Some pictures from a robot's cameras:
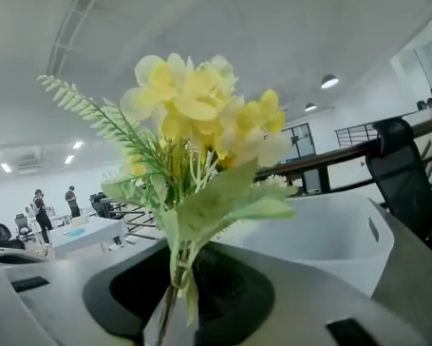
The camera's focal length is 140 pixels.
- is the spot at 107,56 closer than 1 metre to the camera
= no
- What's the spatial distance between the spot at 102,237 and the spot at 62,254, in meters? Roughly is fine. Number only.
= 0.5
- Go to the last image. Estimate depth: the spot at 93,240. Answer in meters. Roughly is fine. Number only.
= 1.1
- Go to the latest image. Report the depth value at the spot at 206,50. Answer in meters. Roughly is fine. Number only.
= 2.4
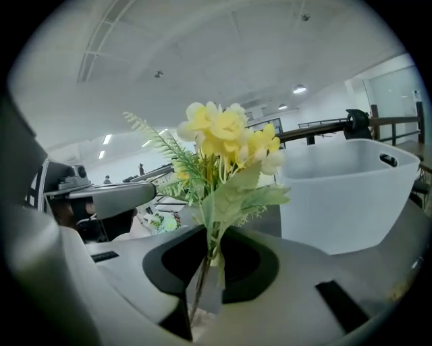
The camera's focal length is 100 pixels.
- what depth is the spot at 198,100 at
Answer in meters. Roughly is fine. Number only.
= 3.6
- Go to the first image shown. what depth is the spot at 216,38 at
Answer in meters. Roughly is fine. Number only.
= 2.1
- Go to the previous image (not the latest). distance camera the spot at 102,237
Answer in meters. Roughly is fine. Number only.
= 1.2
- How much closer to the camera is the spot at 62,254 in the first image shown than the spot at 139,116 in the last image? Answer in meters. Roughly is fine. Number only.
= 1.2
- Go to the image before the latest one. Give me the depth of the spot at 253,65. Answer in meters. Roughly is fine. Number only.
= 3.2
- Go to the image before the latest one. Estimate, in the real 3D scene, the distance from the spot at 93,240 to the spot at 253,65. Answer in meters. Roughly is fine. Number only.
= 4.7
